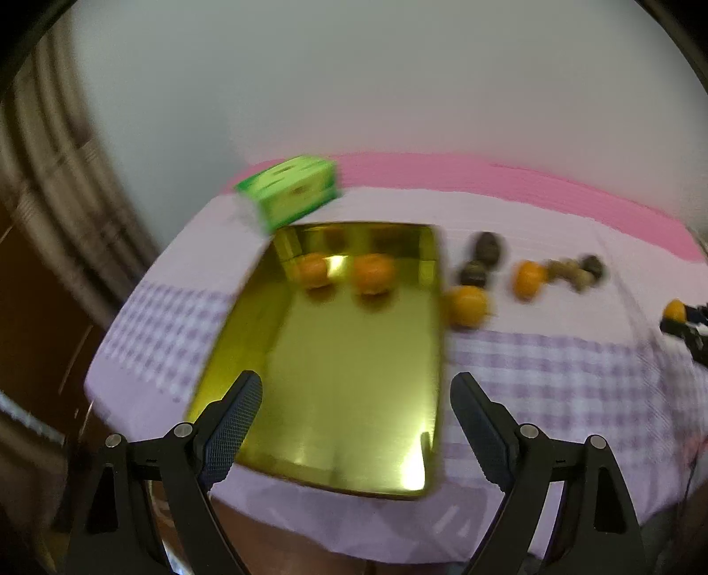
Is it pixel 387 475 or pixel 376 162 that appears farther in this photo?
pixel 376 162

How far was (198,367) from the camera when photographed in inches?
9.31

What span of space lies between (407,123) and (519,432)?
52.7cm

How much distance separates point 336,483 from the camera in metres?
0.163

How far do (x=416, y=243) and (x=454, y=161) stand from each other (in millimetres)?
302

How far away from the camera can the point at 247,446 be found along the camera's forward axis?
0.611ft

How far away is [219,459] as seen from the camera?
66 millimetres

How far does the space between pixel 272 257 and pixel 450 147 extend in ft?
1.343

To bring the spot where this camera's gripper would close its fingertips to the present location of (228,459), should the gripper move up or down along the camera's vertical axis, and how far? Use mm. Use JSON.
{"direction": "down", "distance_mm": 18}

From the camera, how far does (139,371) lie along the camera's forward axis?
0.241 m

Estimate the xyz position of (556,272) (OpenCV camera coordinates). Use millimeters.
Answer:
(218, -29, 237)

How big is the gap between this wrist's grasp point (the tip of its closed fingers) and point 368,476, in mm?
97

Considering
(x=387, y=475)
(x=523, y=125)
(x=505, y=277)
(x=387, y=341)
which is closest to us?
(x=387, y=475)

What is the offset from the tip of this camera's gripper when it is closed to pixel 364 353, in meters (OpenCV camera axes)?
(0.008, 0.011, 0.099)

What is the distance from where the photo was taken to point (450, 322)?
0.760 ft

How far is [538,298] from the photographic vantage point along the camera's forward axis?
23.8 centimetres

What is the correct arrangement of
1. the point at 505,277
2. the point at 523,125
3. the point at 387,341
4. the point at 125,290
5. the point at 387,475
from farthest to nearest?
the point at 125,290, the point at 523,125, the point at 505,277, the point at 387,341, the point at 387,475

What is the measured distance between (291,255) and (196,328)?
0.139 meters

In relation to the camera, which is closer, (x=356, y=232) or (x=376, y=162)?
(x=356, y=232)

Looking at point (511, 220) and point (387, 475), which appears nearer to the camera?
point (387, 475)

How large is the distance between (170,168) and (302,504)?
88.5 centimetres

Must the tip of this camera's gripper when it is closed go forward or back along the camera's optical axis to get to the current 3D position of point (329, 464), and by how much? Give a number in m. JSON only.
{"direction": "forward", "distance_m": 0.042}

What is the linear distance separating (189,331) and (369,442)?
22.9cm

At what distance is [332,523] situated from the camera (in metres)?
0.143

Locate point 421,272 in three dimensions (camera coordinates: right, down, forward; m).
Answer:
(0.069, -0.029, 0.279)

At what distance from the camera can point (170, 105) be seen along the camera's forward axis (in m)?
0.443

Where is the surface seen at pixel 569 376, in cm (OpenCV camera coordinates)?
(18.9, 6.8, 17.8)
